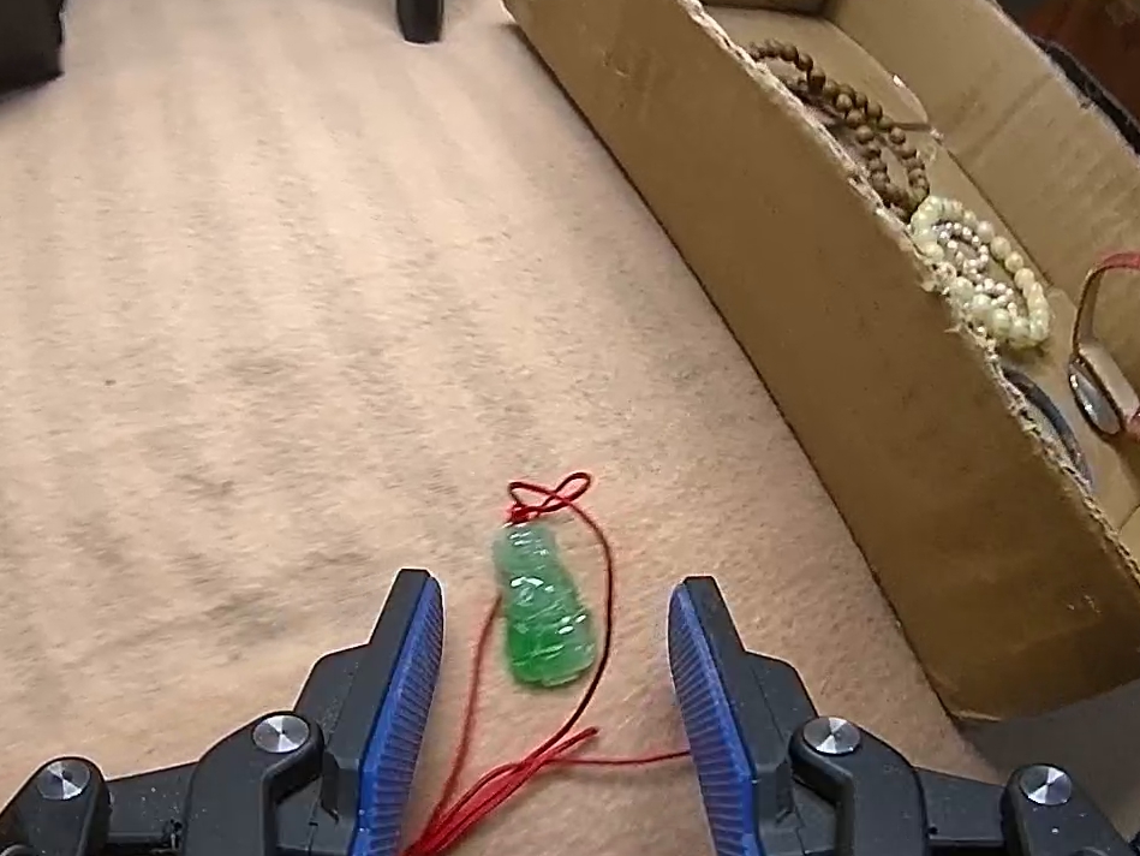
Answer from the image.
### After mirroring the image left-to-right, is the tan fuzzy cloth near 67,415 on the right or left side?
right

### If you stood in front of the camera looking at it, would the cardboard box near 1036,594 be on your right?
no

